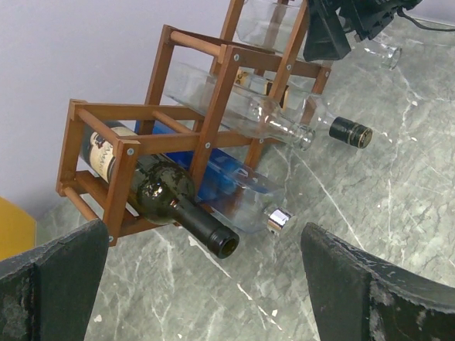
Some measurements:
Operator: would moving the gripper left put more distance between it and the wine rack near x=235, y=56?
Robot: Yes
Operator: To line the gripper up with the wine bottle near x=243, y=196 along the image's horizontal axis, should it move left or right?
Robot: Right
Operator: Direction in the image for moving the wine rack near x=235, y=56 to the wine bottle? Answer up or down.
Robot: Down
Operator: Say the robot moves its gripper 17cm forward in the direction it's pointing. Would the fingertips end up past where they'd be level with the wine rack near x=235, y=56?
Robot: No
